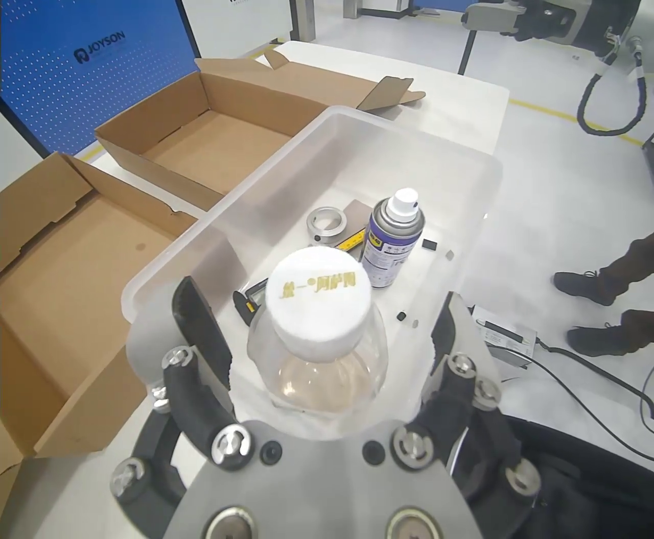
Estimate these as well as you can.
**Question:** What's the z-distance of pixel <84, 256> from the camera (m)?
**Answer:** It's 0.30 m away.

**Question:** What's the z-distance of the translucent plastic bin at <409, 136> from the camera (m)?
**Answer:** It's 0.25 m away.

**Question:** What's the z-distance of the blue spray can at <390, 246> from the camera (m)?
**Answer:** It's 0.20 m away.

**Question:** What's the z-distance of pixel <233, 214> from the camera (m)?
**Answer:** It's 0.21 m away.

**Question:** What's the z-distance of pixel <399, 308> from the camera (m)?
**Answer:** It's 0.26 m away.

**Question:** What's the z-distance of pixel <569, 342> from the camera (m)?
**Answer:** It's 0.89 m away.

